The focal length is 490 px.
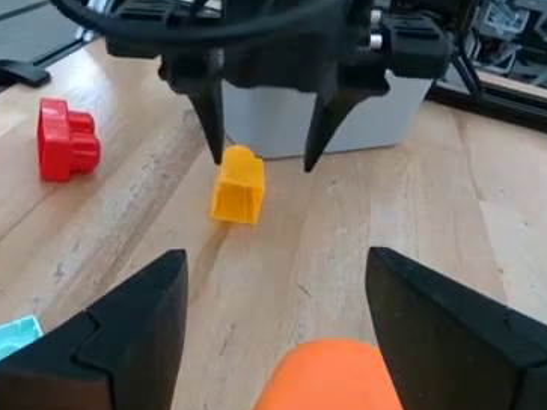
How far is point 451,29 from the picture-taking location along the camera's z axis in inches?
21.97

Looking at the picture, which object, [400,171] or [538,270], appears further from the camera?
[400,171]

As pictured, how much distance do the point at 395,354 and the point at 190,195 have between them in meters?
0.266

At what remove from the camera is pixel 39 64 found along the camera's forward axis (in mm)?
453

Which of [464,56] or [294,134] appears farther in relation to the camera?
[464,56]

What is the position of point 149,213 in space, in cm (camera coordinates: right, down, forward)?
(-8.3, 0.5, 31.9)

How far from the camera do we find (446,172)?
0.464 metres

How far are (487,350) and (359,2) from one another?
0.555 feet

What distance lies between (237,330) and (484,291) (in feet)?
0.575

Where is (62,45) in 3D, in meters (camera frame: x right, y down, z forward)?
(-0.227, -0.171, 0.498)

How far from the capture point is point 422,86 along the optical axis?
0.419 m

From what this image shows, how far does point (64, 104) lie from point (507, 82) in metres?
0.611

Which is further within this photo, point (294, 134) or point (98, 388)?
point (294, 134)

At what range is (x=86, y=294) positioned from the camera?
0.253 metres

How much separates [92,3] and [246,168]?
0.349m

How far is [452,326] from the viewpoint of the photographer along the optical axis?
74mm

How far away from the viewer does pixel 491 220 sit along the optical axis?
412 millimetres

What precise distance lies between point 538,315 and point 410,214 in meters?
0.108

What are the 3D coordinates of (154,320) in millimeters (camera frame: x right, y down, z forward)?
(-19, 18, 75)

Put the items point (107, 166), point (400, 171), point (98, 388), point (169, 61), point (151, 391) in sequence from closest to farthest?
point (98, 388) → point (151, 391) → point (169, 61) → point (107, 166) → point (400, 171)

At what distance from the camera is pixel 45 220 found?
28.8 centimetres

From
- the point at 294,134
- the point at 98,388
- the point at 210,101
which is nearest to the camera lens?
the point at 98,388

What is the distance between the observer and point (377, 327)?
0.334 feet
